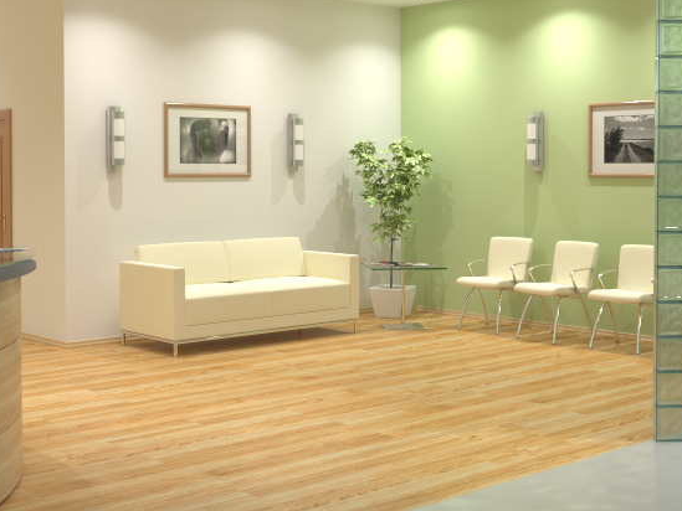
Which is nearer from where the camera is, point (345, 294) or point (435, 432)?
point (435, 432)

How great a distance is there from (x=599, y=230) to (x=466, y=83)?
222cm

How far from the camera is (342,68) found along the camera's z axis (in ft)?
38.0

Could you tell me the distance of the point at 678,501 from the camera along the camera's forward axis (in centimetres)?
524

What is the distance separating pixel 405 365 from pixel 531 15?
4.03m

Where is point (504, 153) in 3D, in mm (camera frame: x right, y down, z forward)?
(1661, -1039, 11118)

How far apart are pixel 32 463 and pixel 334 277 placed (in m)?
5.00

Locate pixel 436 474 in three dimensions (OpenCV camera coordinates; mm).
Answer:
(489, 1117, 5695)

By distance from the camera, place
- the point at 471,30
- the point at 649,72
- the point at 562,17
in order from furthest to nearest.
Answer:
1. the point at 471,30
2. the point at 562,17
3. the point at 649,72

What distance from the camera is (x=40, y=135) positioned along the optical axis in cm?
984

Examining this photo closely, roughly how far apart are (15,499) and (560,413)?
3453 mm

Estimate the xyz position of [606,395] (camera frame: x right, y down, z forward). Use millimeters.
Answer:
(1833, 961, 7659)

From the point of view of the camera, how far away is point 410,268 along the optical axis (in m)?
10.5

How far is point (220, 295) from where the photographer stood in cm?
942

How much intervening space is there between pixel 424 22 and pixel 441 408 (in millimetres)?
5821

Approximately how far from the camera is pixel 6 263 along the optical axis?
16.3 feet

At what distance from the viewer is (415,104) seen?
12.0 m

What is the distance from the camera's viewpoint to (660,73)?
20.3 feet

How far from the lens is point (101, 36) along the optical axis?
9.67m

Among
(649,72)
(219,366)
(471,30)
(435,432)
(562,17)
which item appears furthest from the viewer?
(471,30)

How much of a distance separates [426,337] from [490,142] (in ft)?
7.60

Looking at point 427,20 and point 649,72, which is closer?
point 649,72

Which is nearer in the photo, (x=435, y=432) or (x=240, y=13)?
(x=435, y=432)
